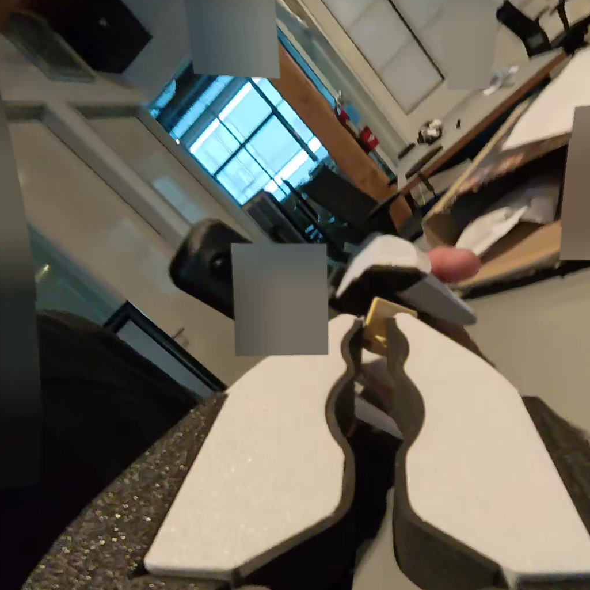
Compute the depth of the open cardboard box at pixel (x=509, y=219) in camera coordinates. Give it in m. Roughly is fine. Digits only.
0.49

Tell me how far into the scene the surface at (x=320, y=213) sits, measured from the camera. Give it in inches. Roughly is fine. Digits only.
132

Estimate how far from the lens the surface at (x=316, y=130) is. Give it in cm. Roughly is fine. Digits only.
304

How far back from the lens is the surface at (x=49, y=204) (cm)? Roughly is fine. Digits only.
293

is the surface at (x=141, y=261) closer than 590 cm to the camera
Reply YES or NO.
YES

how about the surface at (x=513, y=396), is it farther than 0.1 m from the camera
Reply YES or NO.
NO

